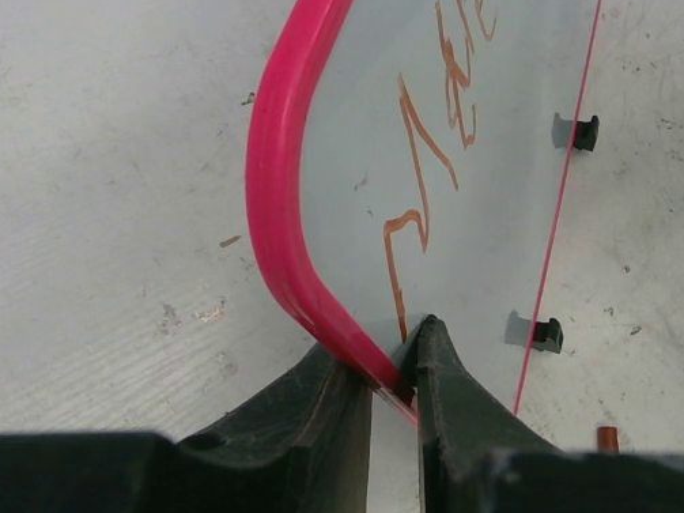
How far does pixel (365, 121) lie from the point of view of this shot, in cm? around 10.6 centimeters
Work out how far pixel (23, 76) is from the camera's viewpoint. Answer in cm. around 34.2 centimeters
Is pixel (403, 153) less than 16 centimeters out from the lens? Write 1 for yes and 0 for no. 1
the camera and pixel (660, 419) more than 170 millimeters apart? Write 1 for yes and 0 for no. 1
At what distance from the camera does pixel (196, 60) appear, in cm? around 37.0 centimeters
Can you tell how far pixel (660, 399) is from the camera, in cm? around 37.8 centimeters
